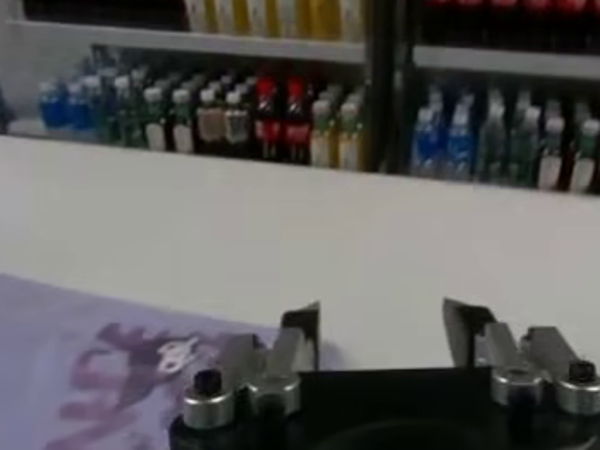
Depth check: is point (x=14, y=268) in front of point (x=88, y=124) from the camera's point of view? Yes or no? yes
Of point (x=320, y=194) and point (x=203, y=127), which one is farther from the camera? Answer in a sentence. Point (x=203, y=127) is the more distant one.
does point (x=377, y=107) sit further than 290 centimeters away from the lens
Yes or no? no
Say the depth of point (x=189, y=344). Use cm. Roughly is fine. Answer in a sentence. It's 36 centimeters away.
